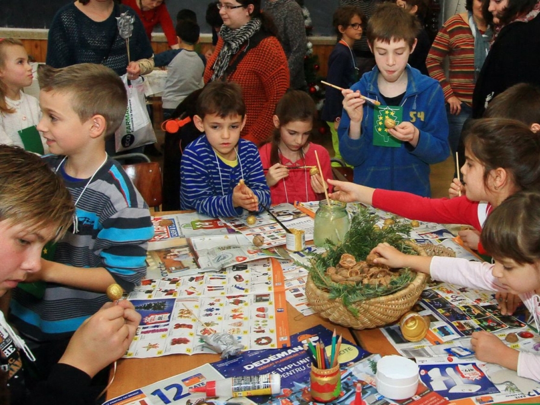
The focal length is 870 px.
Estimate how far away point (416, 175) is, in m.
3.06
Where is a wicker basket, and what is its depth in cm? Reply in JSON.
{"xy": [366, 307], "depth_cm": 198.5}
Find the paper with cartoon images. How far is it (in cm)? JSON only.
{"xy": [211, 310], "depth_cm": 215.5}
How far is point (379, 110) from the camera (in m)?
2.99
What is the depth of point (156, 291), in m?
2.24
